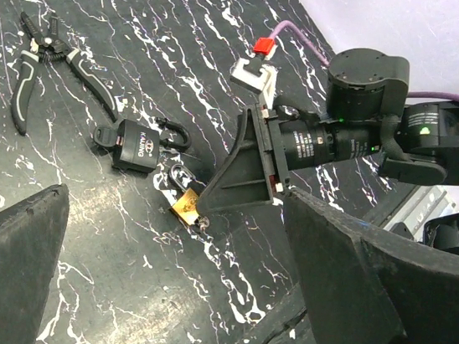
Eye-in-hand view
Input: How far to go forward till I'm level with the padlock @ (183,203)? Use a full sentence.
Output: Measured along the approach axis, the fingertips are short of the padlock @ (183,203) by 14.9 centimeters.
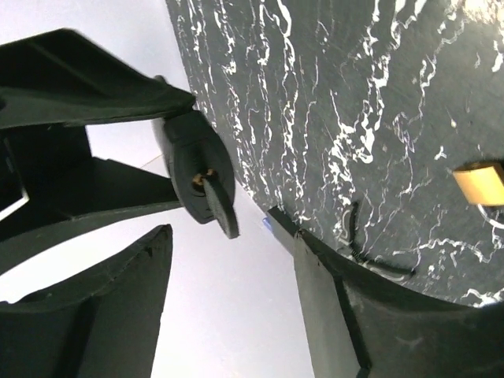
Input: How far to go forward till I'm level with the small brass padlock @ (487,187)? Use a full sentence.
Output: Measured along the approach axis, the fingertips are short of the small brass padlock @ (487,187) by 8.0 centimeters.
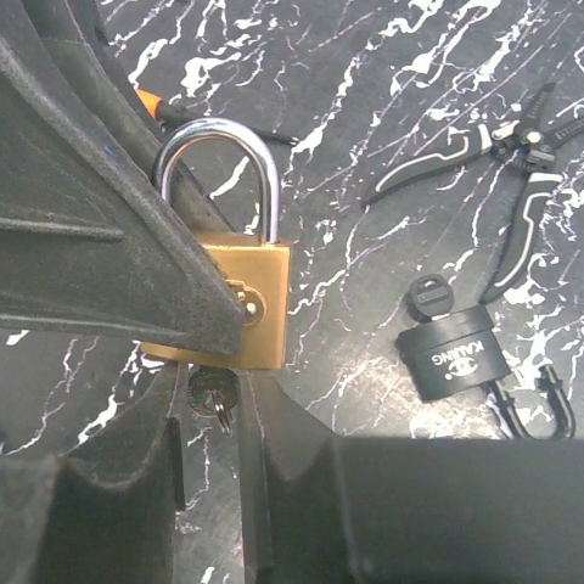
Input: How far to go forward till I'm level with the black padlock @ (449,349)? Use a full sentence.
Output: Measured along the approach axis, the fingertips are short of the black padlock @ (449,349) by 10.5 centimeters.
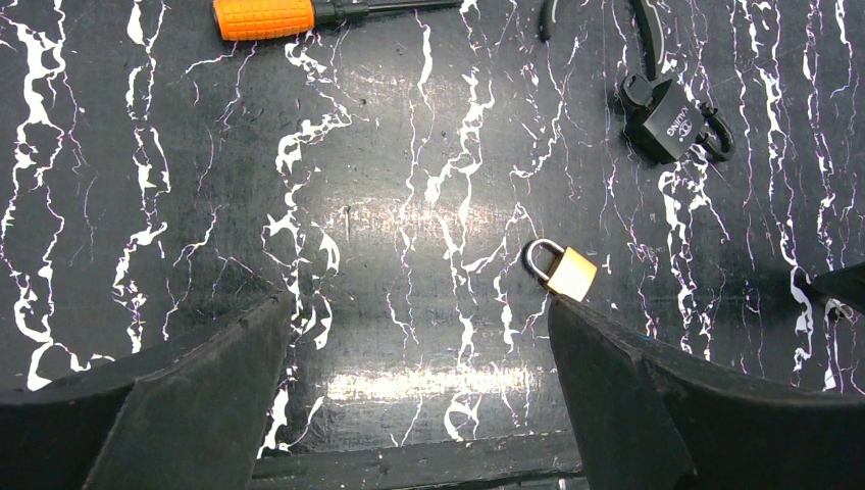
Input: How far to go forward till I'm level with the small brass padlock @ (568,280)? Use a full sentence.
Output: Measured along the approach axis, the fingertips are short of the small brass padlock @ (568,280) by 11.7 centimeters.
